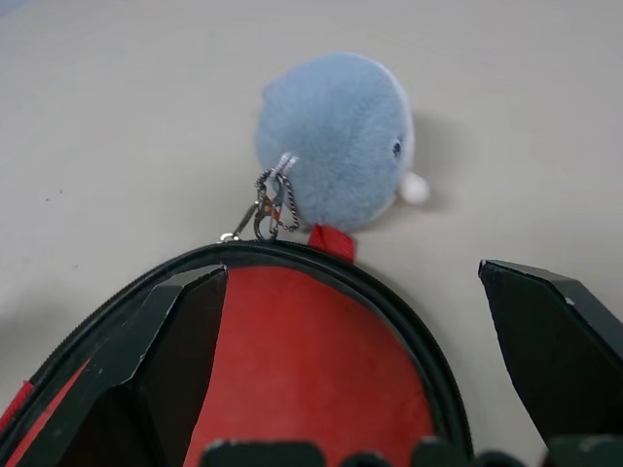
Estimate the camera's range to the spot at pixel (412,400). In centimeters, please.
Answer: Somewhere near 13.8 cm.
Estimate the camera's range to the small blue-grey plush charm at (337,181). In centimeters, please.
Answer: Somewhere near 16.9 cm.
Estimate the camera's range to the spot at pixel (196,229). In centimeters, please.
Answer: Somewhere near 21.7 cm.
